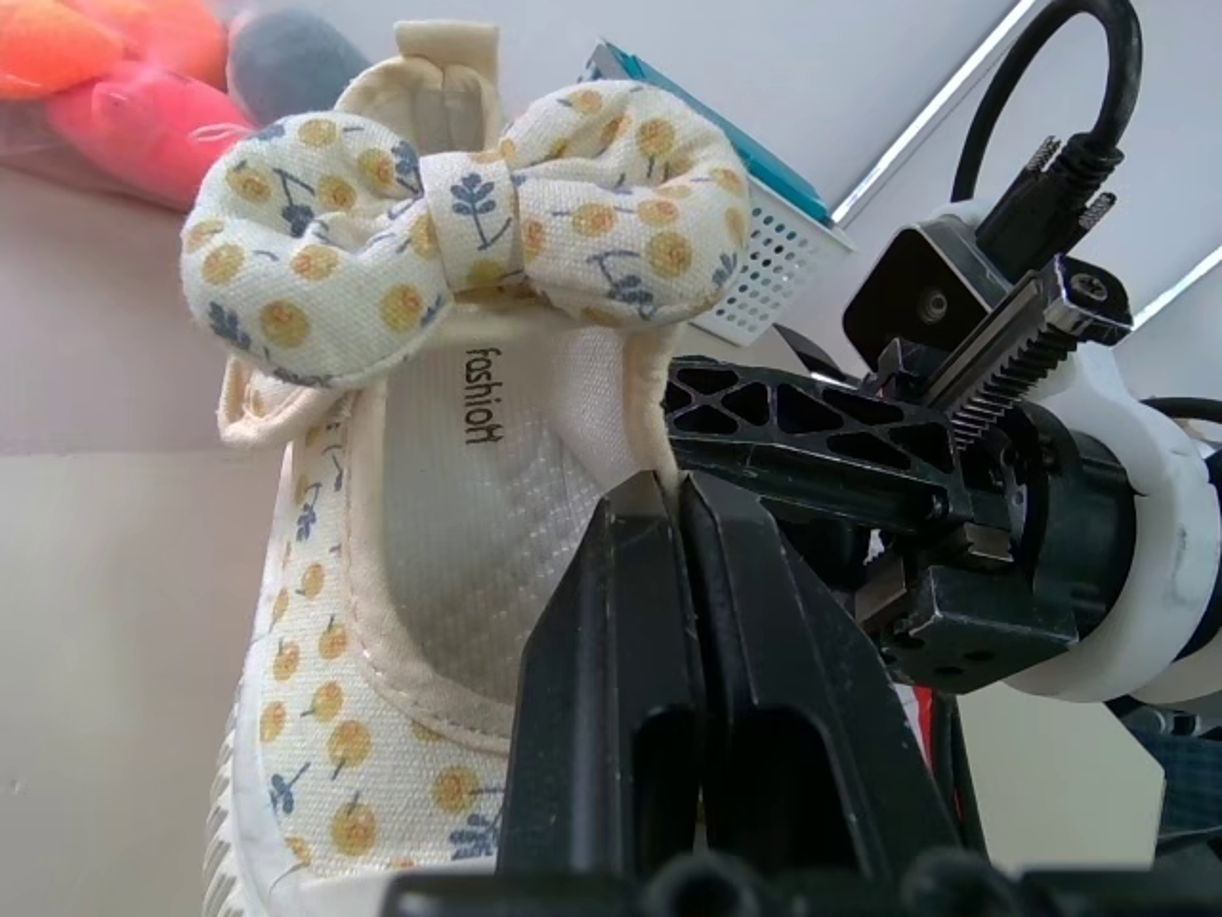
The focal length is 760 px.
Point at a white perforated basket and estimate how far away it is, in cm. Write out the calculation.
Position in the image: (795, 249)
Endpoints: (727, 339), (802, 215)
Size in pixels = sqrt((802 - 727)**2 + (339 - 215)**2) = 145 px
True size ~ 11.8 cm
Depth = focal length * true size / size in pixels = 760 * 11.8 / 145 = 61.8 cm
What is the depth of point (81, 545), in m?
0.205
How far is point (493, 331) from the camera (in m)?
0.097
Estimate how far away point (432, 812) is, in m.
0.096
